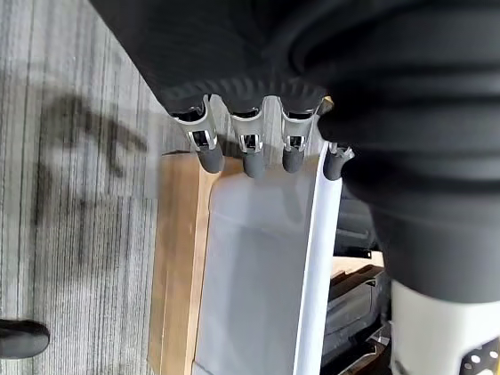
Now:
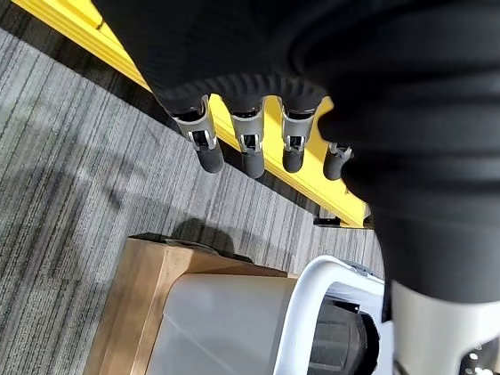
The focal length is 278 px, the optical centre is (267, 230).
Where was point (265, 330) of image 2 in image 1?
[296, 207]
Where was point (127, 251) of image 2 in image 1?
[165, 167]
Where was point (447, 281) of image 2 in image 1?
on the gripper
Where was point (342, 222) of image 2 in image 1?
hidden
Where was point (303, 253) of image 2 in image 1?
hidden
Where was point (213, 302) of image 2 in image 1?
[248, 195]
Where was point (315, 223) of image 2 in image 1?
hidden
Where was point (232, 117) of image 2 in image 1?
on the gripper
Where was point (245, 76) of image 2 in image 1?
on the gripper
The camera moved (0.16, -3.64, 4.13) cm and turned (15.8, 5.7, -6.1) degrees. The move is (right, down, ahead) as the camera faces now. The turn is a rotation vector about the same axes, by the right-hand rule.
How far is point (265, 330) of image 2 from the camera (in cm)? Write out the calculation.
Match in image 1: (296, 207)
Lens distortion: small
Without the rotation = (296, 207) rotated by (-15.8, -5.7, 6.1) degrees = (267, 286)
Parallax in y = 286 - 330 = -44 px
Pixels from centre = 286 - 230 = 56 px
Depth = (focal length * move down - pixels from centre * move ahead) / parallax = (278 * (-3.64) - 56 * 4.13) / (-44) = (-1011.92 - 231.28) / (-44) = -1243.2 / (-44) = 28.3 cm
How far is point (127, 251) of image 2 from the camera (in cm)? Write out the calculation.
Match in image 1: (165, 167)
Lens distortion: small
Without the rotation = (165, 167) rotated by (-15.8, -5.7, 6.1) degrees = (139, 232)
Parallax in y = 232 - 251 = -19 px
Pixels from centre = 232 - 230 = 2 px
Depth = (focal length * move down - pixels from centre * move ahead) / parallax = (278 * (-3.64) - 2 * 4.13) / (-19) = (-1011.92 - 8.26) / (-19) = -1020.18 / (-19) = 53.7 cm
